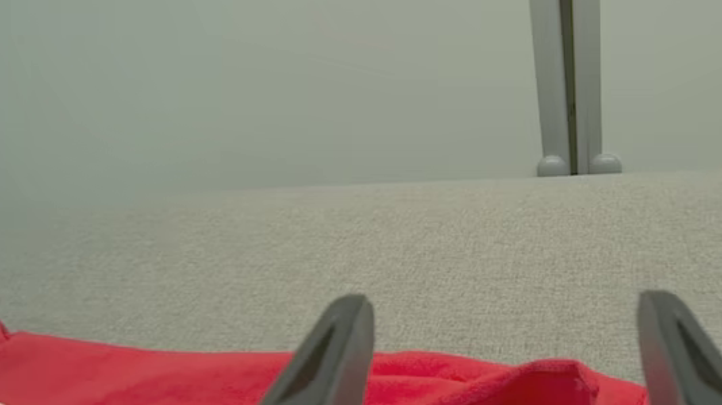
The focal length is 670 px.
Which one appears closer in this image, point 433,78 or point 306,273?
point 306,273

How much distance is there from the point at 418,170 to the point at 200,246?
1.615 feet

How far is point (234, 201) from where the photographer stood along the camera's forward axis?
22.21 inches

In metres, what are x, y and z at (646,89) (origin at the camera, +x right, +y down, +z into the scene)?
(0.350, -0.140, 0.788)

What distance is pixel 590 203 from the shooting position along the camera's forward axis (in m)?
0.437

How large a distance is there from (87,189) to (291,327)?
0.860 metres

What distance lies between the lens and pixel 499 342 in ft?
1.030

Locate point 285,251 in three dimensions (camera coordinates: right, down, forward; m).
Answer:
(-0.047, 0.033, 0.453)

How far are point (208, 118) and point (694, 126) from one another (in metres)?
0.663

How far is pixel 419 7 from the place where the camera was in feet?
2.784

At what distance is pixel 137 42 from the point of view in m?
0.997

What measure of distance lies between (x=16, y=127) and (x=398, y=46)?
24.62 inches

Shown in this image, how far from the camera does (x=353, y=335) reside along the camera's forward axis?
10.0 cm

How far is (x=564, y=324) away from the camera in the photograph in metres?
0.314

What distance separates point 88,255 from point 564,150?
0.588 meters

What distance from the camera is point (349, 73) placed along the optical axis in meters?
0.916

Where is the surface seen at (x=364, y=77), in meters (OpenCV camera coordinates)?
(0.008, -0.163, 0.911)

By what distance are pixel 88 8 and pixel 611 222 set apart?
83.4 centimetres

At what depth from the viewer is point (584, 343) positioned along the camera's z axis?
29.8 cm
